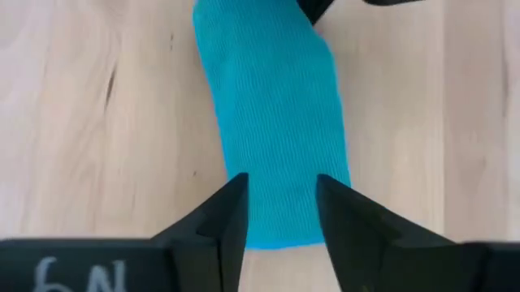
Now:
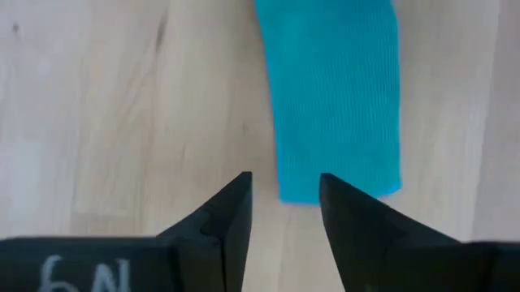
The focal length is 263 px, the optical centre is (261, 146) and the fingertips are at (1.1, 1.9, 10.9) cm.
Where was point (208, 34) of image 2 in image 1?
[158, 83]
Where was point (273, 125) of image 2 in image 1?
[223, 163]
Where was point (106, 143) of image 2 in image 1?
[55, 190]
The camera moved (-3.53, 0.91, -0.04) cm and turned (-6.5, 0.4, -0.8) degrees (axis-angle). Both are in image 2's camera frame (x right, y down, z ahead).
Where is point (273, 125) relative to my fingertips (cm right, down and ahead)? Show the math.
Same point in image 1: (223, 163)
Lens distortion: small
Corrected for the turn = (223, 163) rotated by (6.5, -0.4, 0.8) degrees = (221, 133)
Parallax in x = 221 − 273 = -52 px
Pixels from centre = 221 − 261 = -40 px
Depth = (focal length × move right − pixels from centre × move ahead) ÷ parallax = (263 × (-3.53) − (-40) × (-0.04)) ÷ (-52) = (-928.39 − 1.6) ÷ (-52) = -929.99 ÷ (-52) = 17.9 cm
Right of the camera = (x − centre x) × depth ÷ focal length = (273 − 261) × 17.9 ÷ 263 = 0.8 cm
Down from the camera = (y − centre y) × depth ÷ focal length = (125 − 146) × 17.9 ÷ 263 = -1.4 cm
Offset = (right, down, depth) − fingertips = (0.8, -1.4, 17.9) − (1.1, 1.9, 10.9) = (-0.3, -3.3, 7.0) cm
If I closed now, would that point be between the fingertips? no
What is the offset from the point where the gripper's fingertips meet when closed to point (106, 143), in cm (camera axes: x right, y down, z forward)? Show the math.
Same point in image 1: (55, 190)
Lens distortion: small
Corrected for the turn = (55, 190) rotated by (6.5, -0.4, 0.8) degrees = (54, 157)
Parallax in x = 54 − 106 = -52 px
Pixels from centre = 54 − 261 = -207 px
Depth = (focal length × move right − pixels from centre × move ahead) ÷ parallax = (263 × (-3.53) − (-207) × (-0.04)) ÷ (-52) = (-928.39 − 8.28) ÷ (-52) = -936.67 ÷ (-52) = 18.0 cm
Right of the camera = (x − centre x) × depth ÷ focal length = (106 − 261) × 18.0 ÷ 263 = -10.6 cm
Down from the camera = (y − centre y) × depth ÷ focal length = (143 − 146) × 18.0 ÷ 263 = -0.2 cm
Offset = (right, down, depth) − fingertips = (-10.6, -0.2, 18.0) − (1.1, 1.9, 10.9) = (-11.7, -2.1, 7.1) cm
If I closed now, would that point be between the fingertips? no
